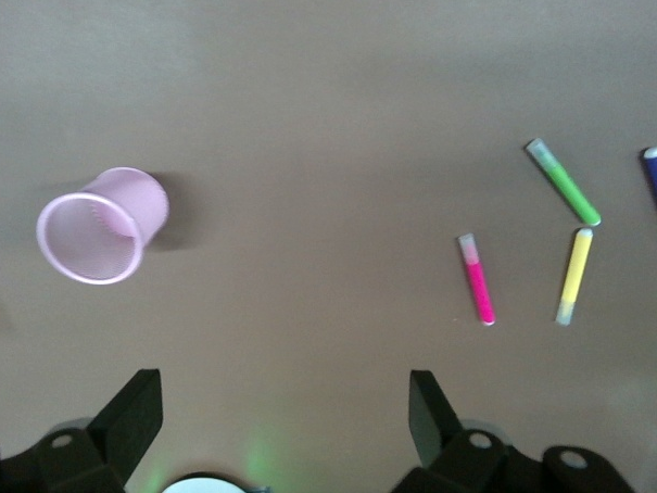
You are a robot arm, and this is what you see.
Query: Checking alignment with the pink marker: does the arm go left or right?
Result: The pink marker? right.
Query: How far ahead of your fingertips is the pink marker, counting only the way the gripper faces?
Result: About 13.4in, forward only.
